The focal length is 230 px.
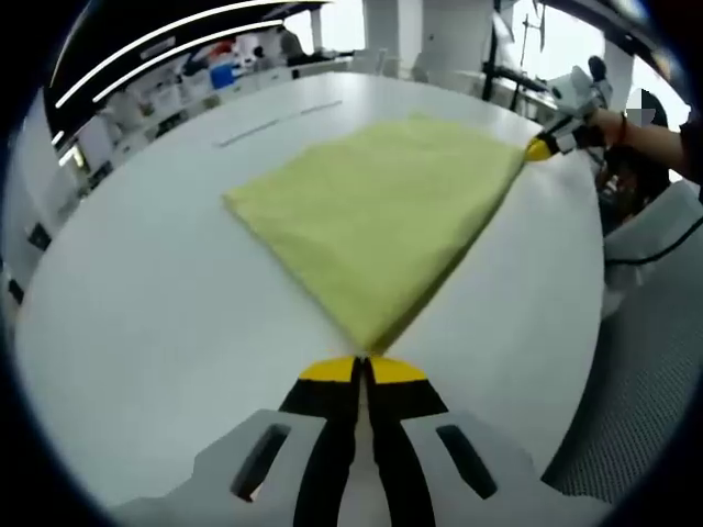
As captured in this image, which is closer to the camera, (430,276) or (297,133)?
(430,276)

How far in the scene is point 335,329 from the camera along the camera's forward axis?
0.137 m

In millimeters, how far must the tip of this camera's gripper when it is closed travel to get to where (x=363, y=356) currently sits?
6

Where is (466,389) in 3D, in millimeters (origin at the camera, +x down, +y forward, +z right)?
(74, 110, 61)

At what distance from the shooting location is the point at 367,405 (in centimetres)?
10.8

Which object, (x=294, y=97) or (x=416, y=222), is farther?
(x=294, y=97)

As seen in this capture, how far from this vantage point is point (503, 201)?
0.213 meters

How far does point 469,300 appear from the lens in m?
0.146

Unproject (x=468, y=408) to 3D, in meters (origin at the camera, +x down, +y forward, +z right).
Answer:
(0.083, 0.103, 0.061)

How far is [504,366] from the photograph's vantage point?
0.379 ft

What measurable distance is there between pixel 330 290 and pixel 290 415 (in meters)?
0.095

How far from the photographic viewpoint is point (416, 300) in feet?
0.484

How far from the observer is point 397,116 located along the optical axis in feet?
1.217

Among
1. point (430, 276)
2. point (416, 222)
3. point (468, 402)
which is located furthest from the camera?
point (416, 222)

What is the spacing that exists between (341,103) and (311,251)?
446 mm

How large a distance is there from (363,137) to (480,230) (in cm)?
20.9

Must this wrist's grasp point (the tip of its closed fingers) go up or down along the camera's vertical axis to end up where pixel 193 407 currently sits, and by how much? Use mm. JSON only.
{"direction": "down", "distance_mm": 43}

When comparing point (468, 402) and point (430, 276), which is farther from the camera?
point (430, 276)

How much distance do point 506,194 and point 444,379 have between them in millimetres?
213

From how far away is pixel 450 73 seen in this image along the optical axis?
2966mm

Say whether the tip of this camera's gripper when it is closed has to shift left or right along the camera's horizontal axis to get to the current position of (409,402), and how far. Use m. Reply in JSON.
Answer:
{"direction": "right", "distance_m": 0.020}

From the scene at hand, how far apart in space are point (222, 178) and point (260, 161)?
58 millimetres

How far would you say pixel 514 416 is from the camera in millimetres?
94

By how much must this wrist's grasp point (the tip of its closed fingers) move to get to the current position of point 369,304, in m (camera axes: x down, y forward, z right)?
(-0.023, 0.021, 0.008)

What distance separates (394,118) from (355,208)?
276 millimetres

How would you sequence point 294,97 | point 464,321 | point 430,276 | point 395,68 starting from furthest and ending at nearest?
point 395,68 > point 294,97 > point 430,276 > point 464,321

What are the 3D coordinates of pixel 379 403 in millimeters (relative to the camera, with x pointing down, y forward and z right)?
(51, 72, 7)
